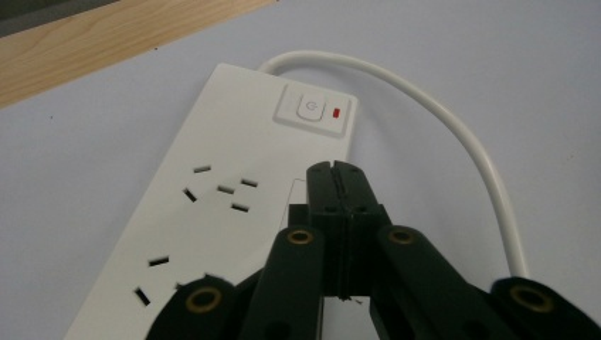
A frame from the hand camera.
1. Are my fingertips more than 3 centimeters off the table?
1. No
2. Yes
2. Yes
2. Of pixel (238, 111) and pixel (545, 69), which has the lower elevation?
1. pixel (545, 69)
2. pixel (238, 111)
1. pixel (545, 69)
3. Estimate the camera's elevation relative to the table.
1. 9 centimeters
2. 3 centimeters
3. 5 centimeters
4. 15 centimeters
4. 15 centimeters
